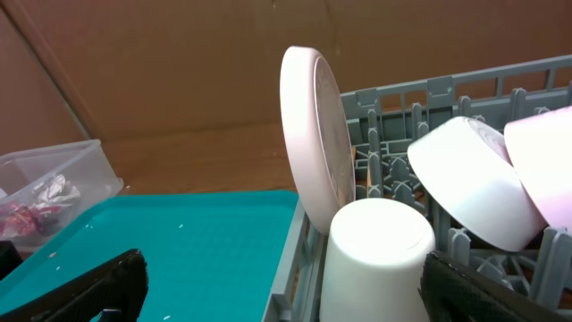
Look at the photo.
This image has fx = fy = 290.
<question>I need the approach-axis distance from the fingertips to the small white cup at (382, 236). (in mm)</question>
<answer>approximately 50 mm</answer>
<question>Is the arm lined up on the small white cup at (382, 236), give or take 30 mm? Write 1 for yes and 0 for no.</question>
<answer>0</answer>
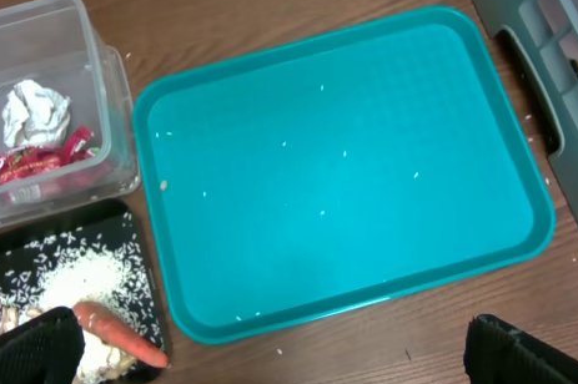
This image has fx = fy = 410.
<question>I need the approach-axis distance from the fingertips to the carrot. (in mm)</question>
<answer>approximately 229 mm</answer>
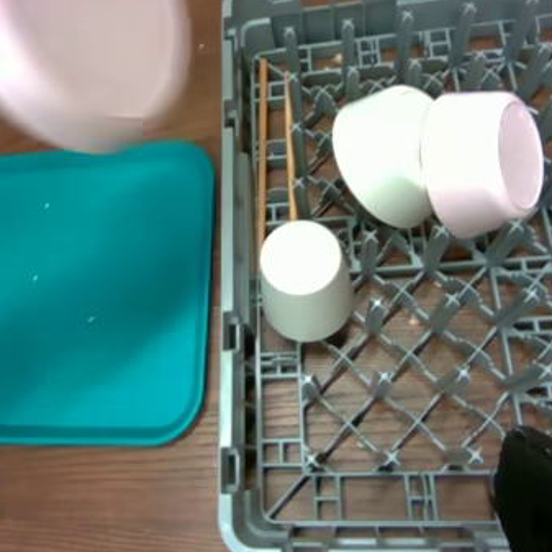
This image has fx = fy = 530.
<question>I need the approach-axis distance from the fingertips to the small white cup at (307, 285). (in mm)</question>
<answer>approximately 248 mm</answer>
